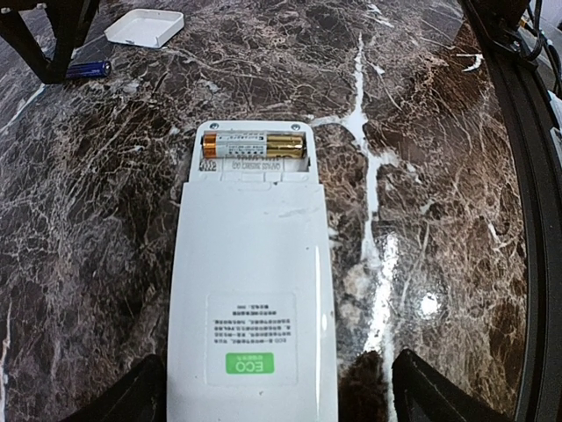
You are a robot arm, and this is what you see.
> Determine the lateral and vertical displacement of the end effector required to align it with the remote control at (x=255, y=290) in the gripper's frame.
left 0.8cm, up 2.6cm
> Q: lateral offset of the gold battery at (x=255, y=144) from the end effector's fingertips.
left 1.1cm
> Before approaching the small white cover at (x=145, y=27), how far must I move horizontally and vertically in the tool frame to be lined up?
left 9.9cm, up 13.9cm
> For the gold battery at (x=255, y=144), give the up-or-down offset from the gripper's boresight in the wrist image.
up 6.3cm
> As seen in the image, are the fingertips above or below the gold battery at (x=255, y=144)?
below
